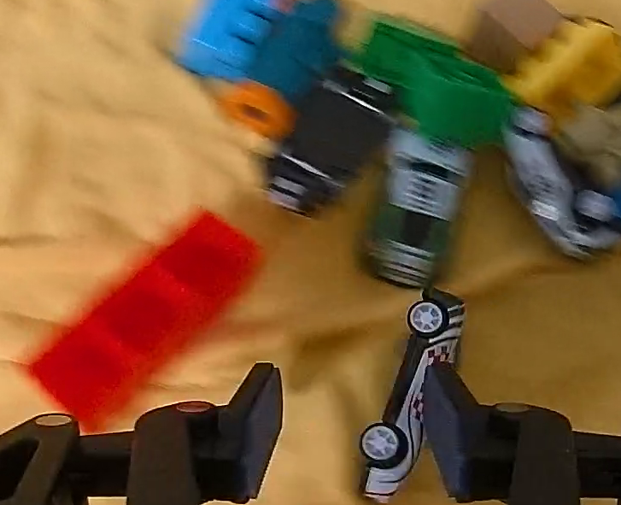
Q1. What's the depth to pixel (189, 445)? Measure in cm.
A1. 9.1 cm

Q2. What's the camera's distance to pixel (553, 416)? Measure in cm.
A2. 9.6 cm

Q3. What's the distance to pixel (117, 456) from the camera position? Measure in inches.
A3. 3.7 in

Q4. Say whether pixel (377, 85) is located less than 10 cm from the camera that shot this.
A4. no

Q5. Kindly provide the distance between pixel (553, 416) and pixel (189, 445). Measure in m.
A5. 0.057 m

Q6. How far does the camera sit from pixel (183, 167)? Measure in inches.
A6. 8.5 in

